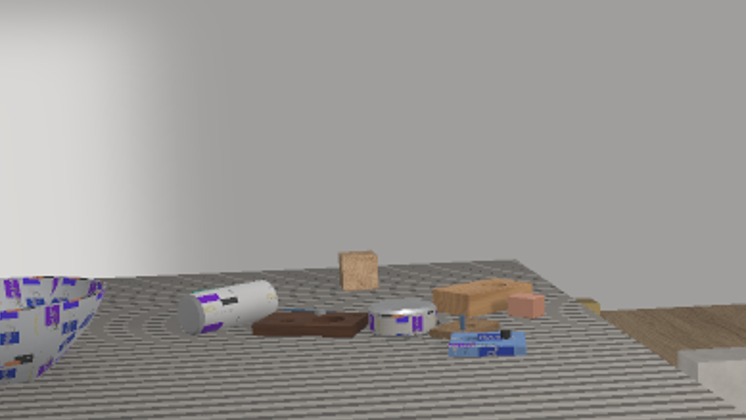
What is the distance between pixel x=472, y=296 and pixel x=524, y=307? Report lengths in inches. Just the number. 2.8
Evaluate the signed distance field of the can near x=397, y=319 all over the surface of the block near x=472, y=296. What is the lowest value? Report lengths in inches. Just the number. 2.9
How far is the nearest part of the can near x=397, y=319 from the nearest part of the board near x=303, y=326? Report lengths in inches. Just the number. 0.5
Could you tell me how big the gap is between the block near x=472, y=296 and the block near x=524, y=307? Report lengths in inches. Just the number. 1.1
